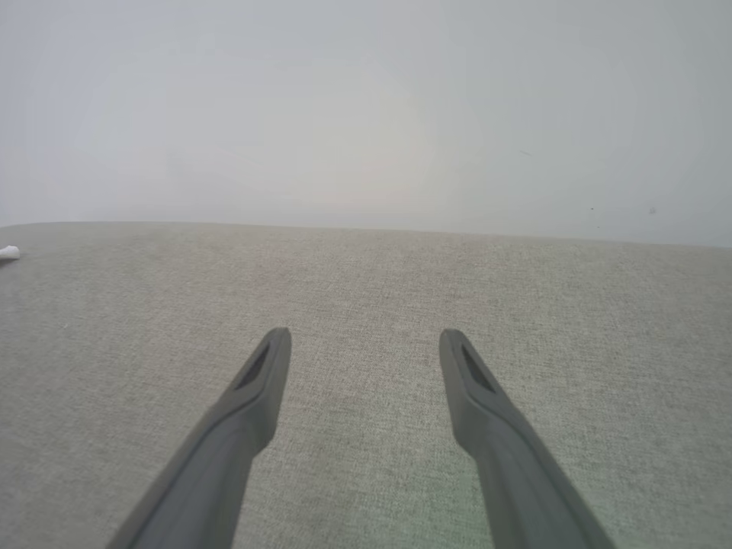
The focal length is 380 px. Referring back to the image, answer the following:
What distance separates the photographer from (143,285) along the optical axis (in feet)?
0.939

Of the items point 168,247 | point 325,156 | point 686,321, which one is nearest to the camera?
point 686,321

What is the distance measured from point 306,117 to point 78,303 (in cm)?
31.8

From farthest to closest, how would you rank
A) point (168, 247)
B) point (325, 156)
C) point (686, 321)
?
point (325, 156), point (168, 247), point (686, 321)

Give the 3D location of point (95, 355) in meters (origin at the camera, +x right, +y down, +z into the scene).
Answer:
(-0.166, 0.050, 0.226)

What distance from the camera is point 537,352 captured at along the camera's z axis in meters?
0.197

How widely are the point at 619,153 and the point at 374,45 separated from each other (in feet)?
0.945

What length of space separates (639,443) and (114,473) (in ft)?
0.741

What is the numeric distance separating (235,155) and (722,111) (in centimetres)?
55.1

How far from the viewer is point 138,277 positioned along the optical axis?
0.985ft

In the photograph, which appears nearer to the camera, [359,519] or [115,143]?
[359,519]

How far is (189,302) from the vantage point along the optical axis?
0.262 metres

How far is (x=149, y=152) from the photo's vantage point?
0.535 meters

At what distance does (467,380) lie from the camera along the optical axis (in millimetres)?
86

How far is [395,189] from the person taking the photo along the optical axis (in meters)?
0.489

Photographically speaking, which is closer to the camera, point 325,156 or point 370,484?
point 370,484

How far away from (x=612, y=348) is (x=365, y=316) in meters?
0.134

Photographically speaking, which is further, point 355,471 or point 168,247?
point 168,247

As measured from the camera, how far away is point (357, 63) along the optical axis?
41.4cm

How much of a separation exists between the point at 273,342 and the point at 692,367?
204 mm

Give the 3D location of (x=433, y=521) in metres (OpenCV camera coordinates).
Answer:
(0.025, 0.090, 0.138)

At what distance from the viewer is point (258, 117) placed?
1.556 feet

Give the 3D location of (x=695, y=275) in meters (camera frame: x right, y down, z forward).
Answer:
(0.218, 0.001, 0.248)
